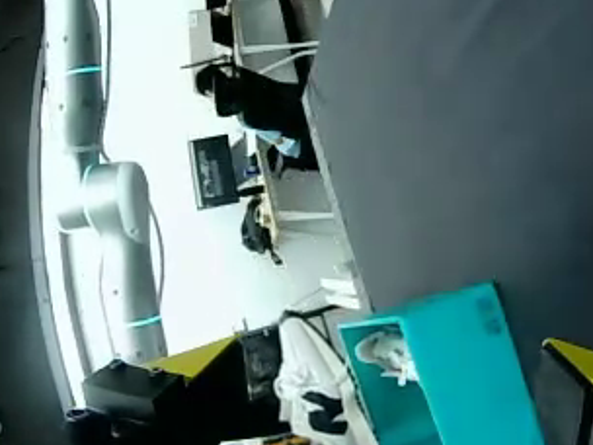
Measured in 3D, the distance from pixel (396,86) to pixel (213,129) is 317 centimeters.
The distance between the lens and pixel (396,86) is 63 centimeters.
Judging by eye, pixel (305,266) is 342 centimeters from the camera.
The camera depth at pixel (309,145) is 263 centimeters.
